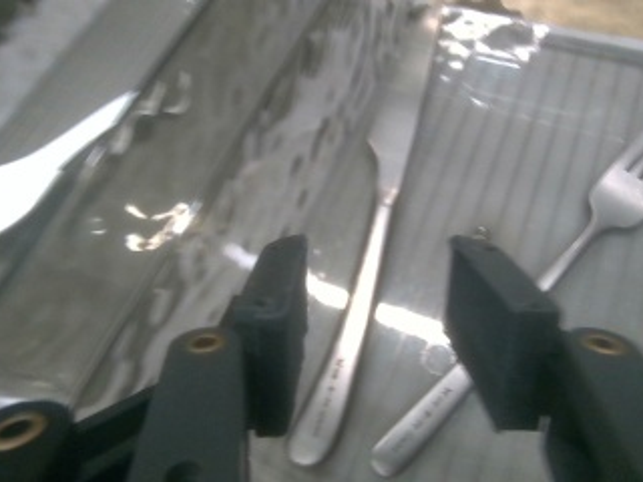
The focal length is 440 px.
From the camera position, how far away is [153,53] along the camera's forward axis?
258 mm

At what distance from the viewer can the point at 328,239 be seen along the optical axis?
0.633 feet

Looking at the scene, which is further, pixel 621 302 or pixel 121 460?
pixel 621 302

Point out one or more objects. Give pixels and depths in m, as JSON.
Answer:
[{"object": "fork", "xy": [607, 205], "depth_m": 0.179}, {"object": "table knife", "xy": [366, 302], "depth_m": 0.177}, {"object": "white spoon", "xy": [5, 201], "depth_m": 0.209}]

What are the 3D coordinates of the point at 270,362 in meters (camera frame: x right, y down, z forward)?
(-0.009, 0.021, 0.074)

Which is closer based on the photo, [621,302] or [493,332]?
[493,332]

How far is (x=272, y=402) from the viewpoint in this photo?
76mm

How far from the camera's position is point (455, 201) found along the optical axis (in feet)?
0.63

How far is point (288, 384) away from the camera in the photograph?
0.08m

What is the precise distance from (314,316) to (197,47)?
0.11m

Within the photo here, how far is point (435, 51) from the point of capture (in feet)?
0.74

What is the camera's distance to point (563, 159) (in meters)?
0.19

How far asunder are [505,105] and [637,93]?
0.06m

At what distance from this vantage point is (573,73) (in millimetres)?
208

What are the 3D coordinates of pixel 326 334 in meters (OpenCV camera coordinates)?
(0.002, 0.038, 0.177)

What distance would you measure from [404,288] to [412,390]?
0.04 m

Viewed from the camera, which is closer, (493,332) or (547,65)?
(493,332)

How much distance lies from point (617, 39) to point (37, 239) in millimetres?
262
